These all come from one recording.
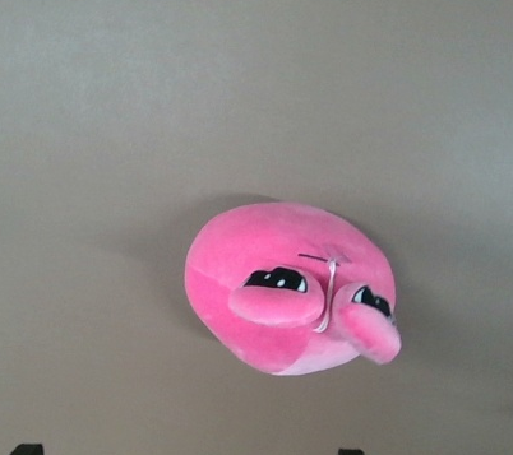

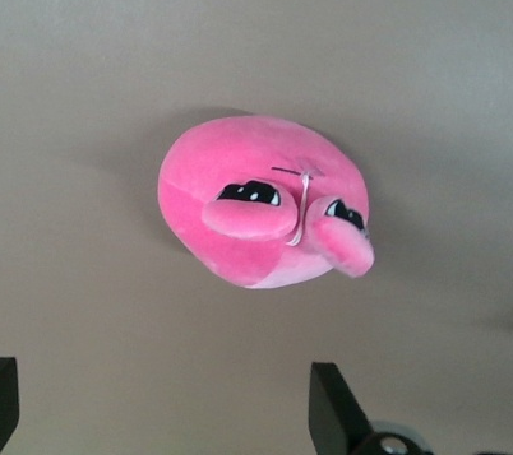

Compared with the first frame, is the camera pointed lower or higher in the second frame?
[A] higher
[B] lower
[B]
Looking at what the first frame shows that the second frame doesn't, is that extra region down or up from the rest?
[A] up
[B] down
[A]
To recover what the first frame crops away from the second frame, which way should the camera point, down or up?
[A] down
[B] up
[A]
